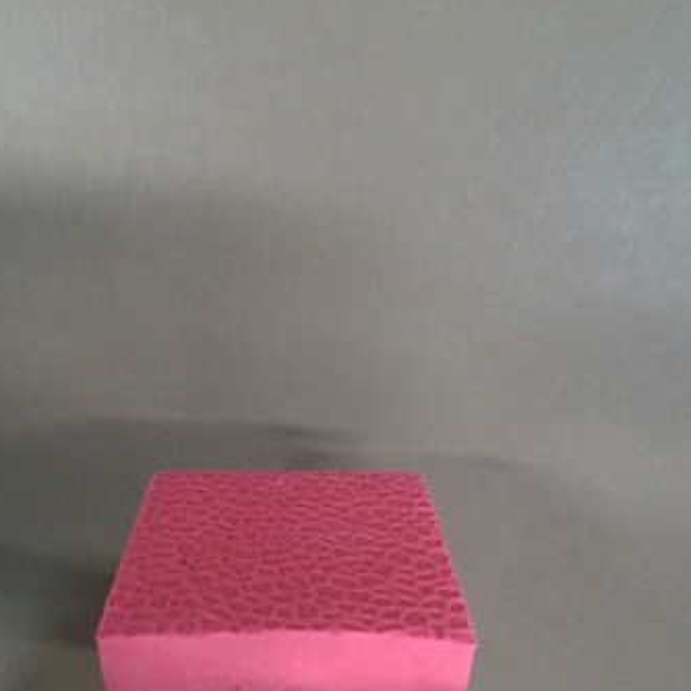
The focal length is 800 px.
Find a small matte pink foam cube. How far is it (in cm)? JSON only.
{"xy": [286, 638], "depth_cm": 12.2}
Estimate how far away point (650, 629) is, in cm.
23.5
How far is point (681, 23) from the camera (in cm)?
19.3
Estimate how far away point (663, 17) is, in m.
0.19
